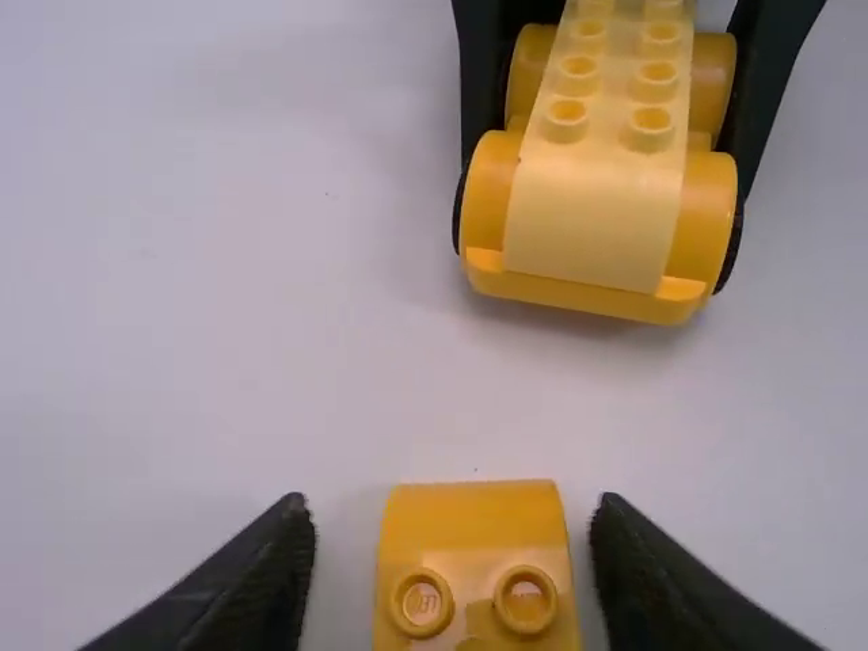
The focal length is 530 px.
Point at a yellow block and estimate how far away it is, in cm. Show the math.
Position in the image: (475, 573)
Edge pixels: (377, 565), (570, 565)
Apparent span = 570 - 377 = 193 px
True span ~ 3.1 cm
Distance from the camera = focal length * true span / apparent span = 530 * 3.1 / 193 = 8.5 cm
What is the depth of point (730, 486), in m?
0.109
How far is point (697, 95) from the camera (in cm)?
12.5
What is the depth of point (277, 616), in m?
0.080
